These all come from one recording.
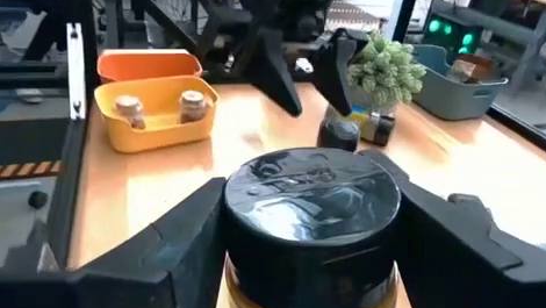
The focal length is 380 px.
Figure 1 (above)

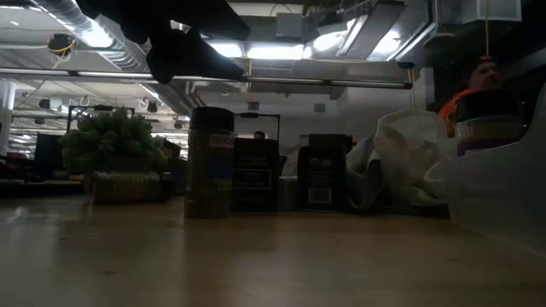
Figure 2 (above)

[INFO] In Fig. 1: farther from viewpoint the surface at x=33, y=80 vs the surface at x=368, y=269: the surface at x=33, y=80
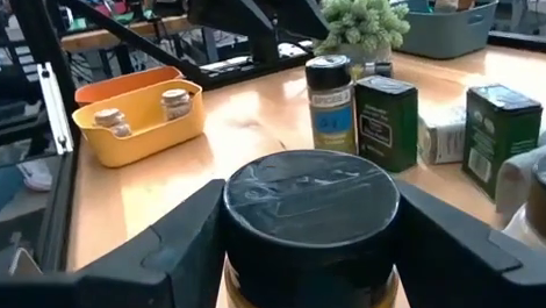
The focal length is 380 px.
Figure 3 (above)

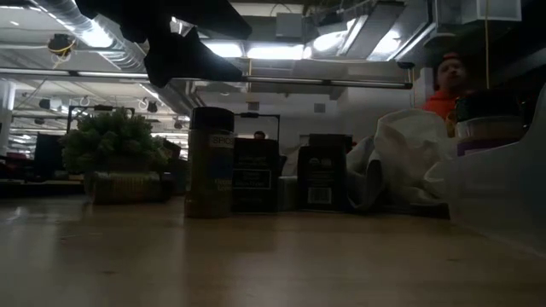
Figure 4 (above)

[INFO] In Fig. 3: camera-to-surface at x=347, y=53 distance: 22.0 in
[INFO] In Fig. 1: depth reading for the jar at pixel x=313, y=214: 3.4 in
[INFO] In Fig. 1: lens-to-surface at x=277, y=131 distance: 23.4 in
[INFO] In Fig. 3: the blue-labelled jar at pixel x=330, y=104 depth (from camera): 14.1 in
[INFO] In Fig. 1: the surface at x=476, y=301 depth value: 2.8 in
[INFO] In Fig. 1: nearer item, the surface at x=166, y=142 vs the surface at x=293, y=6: the surface at x=293, y=6
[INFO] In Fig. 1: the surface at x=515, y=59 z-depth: 140.3 in
